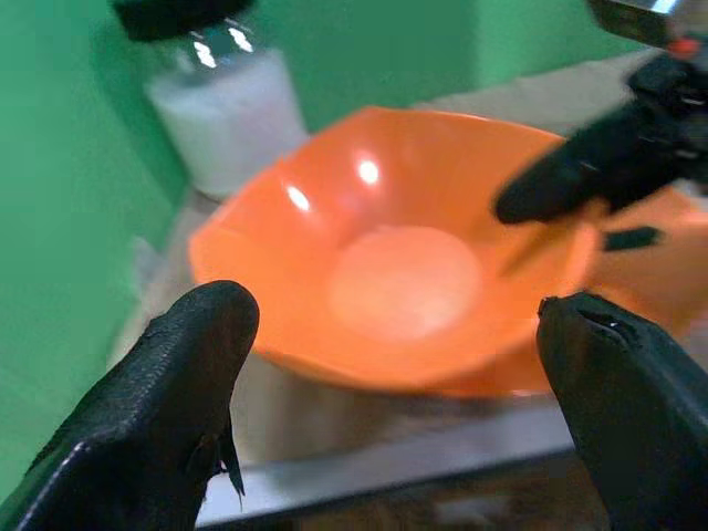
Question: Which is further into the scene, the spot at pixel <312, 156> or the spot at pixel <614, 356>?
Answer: spot at pixel <312, 156>

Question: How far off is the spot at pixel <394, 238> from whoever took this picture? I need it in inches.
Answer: 11.1

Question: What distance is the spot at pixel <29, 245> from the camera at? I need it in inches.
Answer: 9.0

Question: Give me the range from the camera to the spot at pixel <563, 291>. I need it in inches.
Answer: 6.8

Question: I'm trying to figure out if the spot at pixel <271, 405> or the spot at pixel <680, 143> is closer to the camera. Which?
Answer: spot at pixel <680, 143>

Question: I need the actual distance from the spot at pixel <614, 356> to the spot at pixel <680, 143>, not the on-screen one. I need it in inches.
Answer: 5.3

